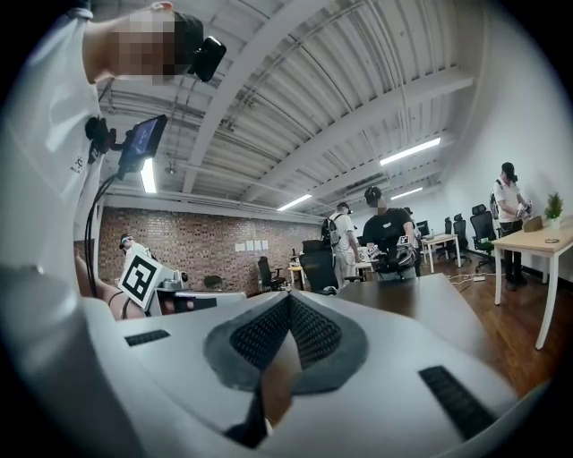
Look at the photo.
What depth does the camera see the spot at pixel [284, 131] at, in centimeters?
190.4 cm
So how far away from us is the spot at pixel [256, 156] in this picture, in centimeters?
241.3 cm
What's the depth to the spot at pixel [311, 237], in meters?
6.153 m
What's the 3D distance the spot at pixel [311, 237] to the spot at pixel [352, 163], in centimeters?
387.0 cm
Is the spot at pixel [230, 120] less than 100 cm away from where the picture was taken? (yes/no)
no
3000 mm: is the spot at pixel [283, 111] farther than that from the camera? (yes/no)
no
